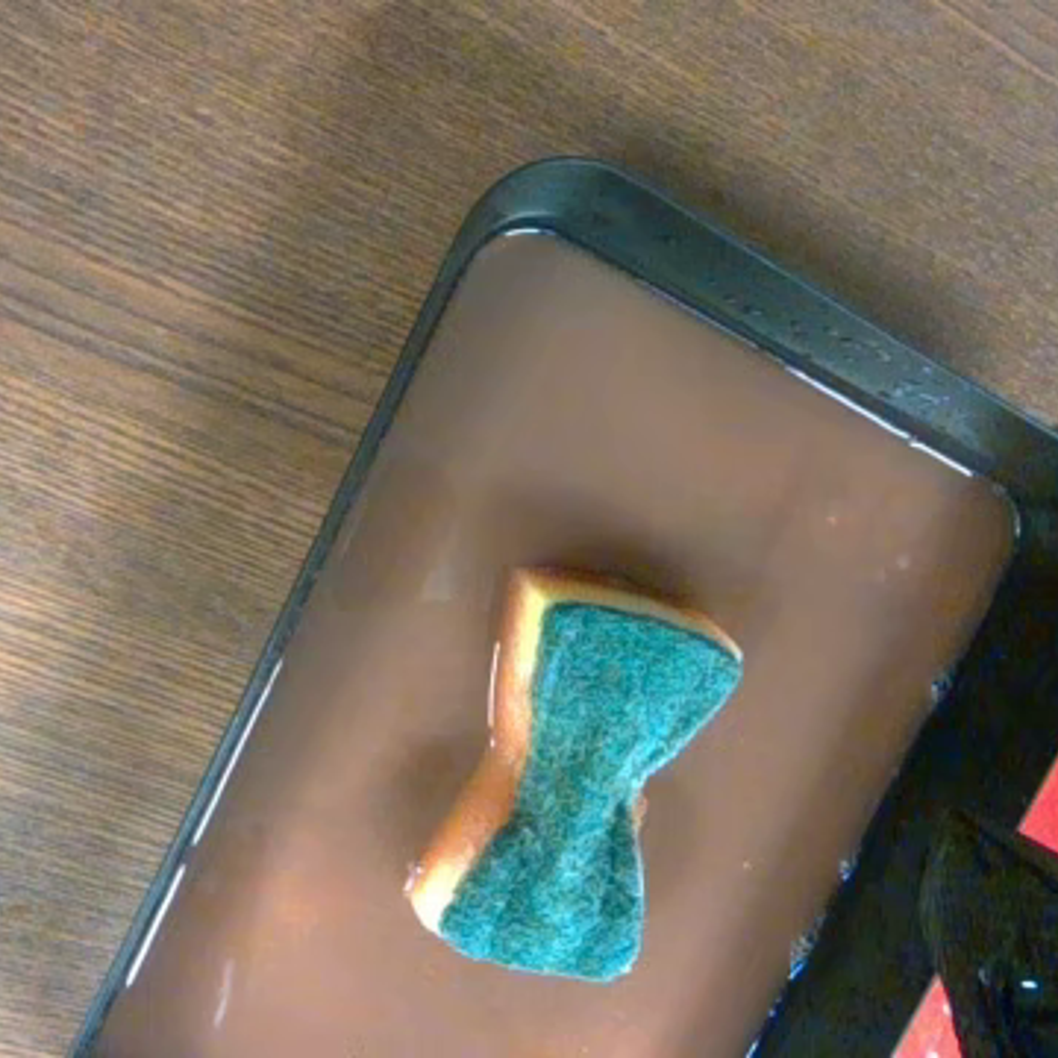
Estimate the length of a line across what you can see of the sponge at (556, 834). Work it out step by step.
True span ~ 9.4 cm
Edges: (512, 967), (636, 596)
Apparent span = sqrt((636 - 512)**2 + (967 - 596)**2) = 391 px
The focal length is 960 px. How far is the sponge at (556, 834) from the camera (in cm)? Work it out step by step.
Depth = focal length * true span / apparent span = 960 * 9.4 / 391 = 23.1 cm
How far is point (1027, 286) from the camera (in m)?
0.258
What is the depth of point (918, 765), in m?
0.260
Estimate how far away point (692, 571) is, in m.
0.249
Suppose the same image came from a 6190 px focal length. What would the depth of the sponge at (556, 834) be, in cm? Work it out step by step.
Depth = focal length * true span / apparent span = 6190 * 9.4 / 391 = 148.8 cm
